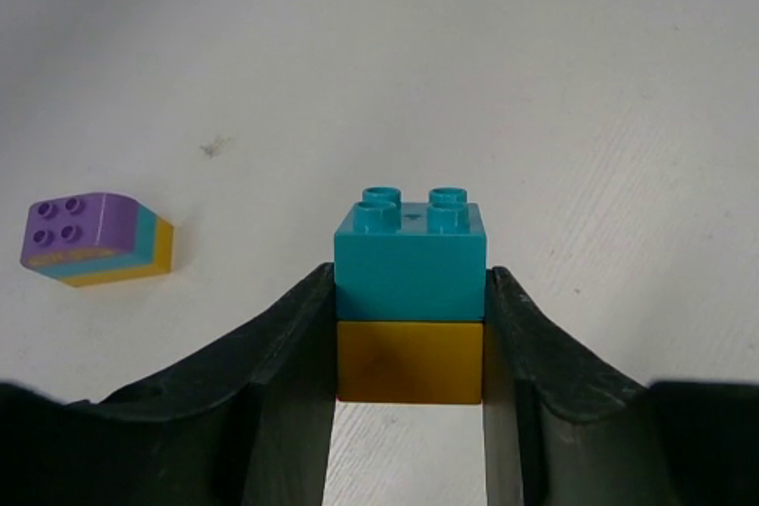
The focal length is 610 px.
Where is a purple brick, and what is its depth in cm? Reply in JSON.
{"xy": [89, 225], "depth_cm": 32.2}
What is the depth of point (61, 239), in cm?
31.9
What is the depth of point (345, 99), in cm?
39.7
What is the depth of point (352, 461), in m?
0.311
